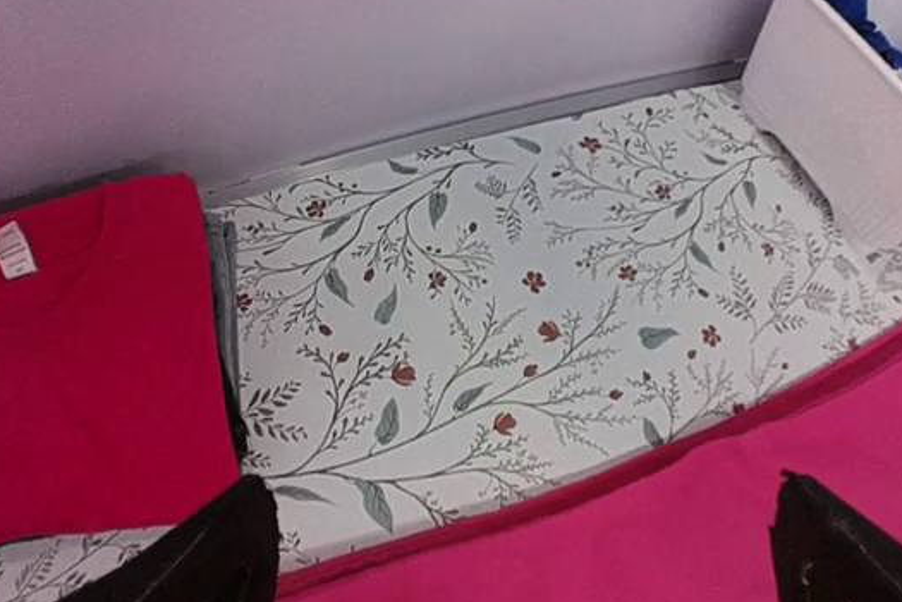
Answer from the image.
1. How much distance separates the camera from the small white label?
27.2 centimetres.
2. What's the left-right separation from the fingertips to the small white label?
31.7 centimetres to the left.
